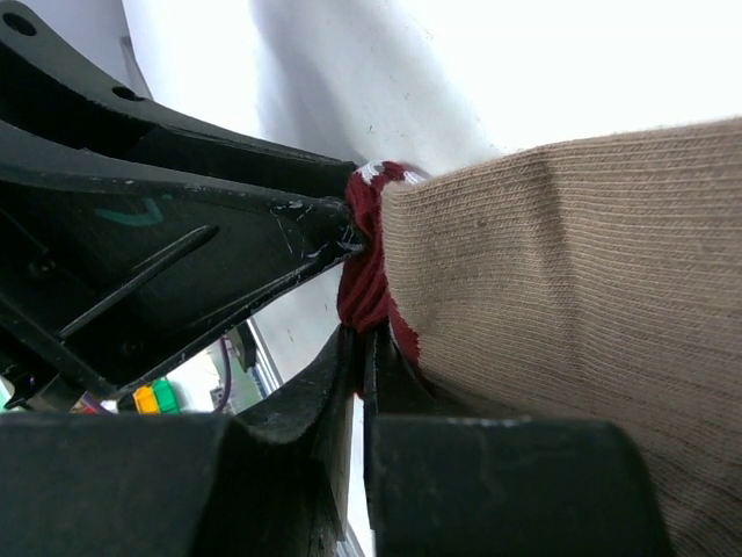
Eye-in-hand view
Measure the sideways offset of the tan fabric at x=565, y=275 from the jaws. right by 1.5 inches
Where along the depth axis is the tan fabric, counting from the camera? 3.0 inches
